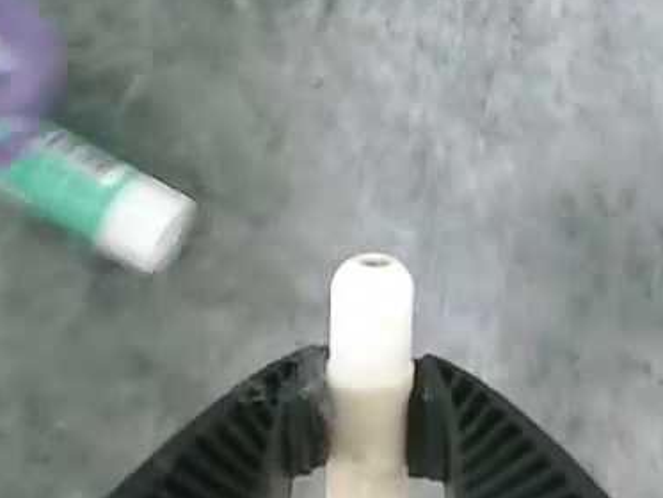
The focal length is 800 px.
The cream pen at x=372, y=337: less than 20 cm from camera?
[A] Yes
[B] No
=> A
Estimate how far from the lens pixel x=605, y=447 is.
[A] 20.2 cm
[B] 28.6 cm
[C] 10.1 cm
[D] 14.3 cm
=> A
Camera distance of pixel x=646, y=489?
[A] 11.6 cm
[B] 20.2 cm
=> B
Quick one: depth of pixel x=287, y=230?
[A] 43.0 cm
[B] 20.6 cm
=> B
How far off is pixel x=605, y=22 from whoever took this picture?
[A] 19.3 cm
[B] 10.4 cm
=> A
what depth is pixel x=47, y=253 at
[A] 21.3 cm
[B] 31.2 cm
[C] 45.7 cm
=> A
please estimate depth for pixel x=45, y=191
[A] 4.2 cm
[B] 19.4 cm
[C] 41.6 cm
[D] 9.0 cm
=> B
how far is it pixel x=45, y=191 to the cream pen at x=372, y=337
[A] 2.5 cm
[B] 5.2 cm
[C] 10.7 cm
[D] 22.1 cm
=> C
